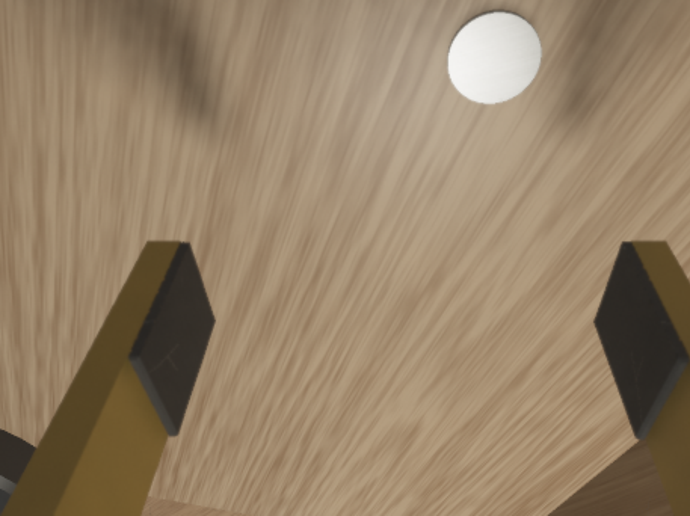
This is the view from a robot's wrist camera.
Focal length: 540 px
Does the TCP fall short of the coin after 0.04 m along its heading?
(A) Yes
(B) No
(A)
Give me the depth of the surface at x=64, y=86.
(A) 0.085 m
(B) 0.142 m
(B)
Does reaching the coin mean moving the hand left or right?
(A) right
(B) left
(A)
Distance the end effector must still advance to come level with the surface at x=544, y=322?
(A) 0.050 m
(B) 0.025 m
(A)
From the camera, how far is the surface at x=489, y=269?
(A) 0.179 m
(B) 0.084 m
(A)
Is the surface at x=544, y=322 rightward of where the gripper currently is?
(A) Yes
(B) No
(A)
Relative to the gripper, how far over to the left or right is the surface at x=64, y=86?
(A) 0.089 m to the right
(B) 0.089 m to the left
(B)
